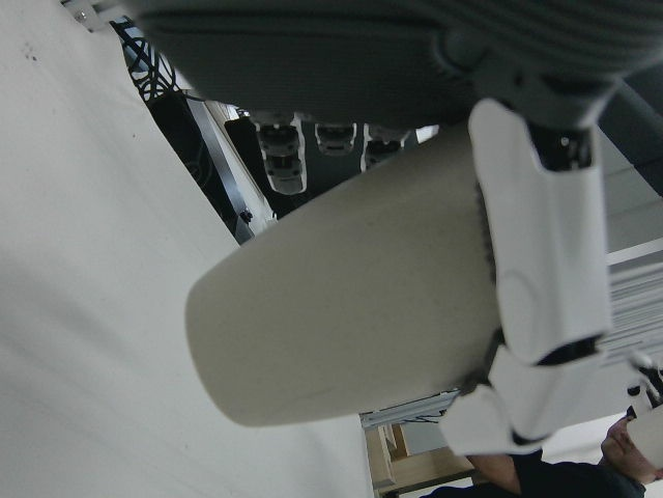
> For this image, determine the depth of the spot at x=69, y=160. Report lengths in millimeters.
409 millimeters.
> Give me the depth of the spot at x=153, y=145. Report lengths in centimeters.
57.9 centimeters.
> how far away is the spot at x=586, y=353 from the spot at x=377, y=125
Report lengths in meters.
0.056 meters.
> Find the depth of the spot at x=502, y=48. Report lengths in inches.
2.5 inches.
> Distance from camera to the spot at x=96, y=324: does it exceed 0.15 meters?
Yes.
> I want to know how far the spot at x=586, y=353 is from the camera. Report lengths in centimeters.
8.2 centimeters.
